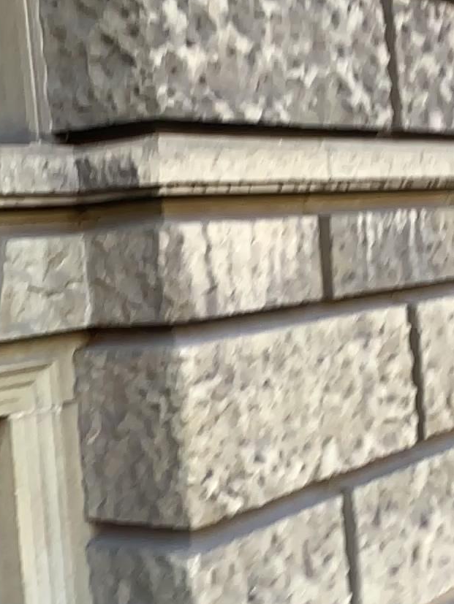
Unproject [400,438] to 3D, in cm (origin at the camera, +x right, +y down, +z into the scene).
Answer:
(55, 43, 363)

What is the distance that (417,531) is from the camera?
12.1 feet

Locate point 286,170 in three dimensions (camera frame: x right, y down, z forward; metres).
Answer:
(0.16, -0.37, 3.22)

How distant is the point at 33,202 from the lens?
2.85 m

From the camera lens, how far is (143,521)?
3.07 m

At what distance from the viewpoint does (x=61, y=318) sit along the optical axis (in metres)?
2.93

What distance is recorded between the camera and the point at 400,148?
3663mm

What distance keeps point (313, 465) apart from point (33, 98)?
49.6 inches

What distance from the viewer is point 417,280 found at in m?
3.74

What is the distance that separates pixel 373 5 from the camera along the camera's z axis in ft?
11.8

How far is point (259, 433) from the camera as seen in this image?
123 inches

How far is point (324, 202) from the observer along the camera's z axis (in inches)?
132

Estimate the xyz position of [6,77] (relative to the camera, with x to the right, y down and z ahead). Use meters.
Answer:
(-0.58, -0.59, 3.09)
